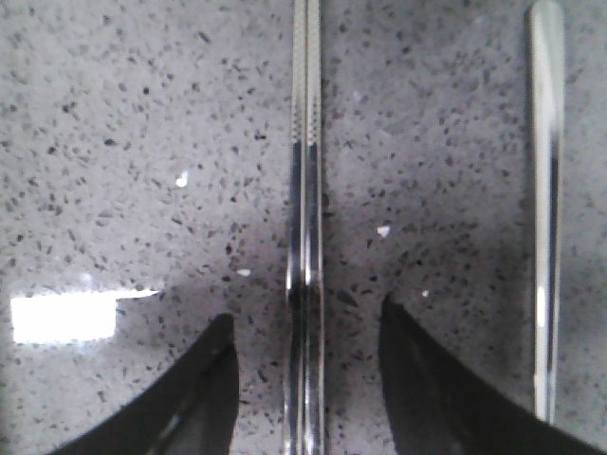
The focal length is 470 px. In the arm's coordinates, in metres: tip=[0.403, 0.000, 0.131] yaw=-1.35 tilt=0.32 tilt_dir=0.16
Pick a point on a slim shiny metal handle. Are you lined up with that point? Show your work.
Slim shiny metal handle: at (546, 28)
Spot straight below the gripper: (310, 325)
Error right in the picture ≈ 0.068 m
Error up in the picture ≈ 0.082 m
Picture right, in the arm's axes = (cos(yaw), sin(yaw)) = (cos(-1.35), sin(-1.35)) = (0.219, -0.976)
Picture up, in the arm's axes = (-sin(yaw), cos(yaw)) = (0.976, 0.219)
Move = error right × picture right + error up × picture up = 0.068 × (0.219, -0.976) + 0.082 × (0.976, 0.219) = (0.095, -0.048) m
New position = tip + move = (0.403, 0.000) + (0.095, -0.048) = (0.498, -0.048) m
Distance to move = √(0.095² + (-0.048)²) = 0.106 m
Lined up (within 0.02 m)? 0.106 ≥ 0.02, so no
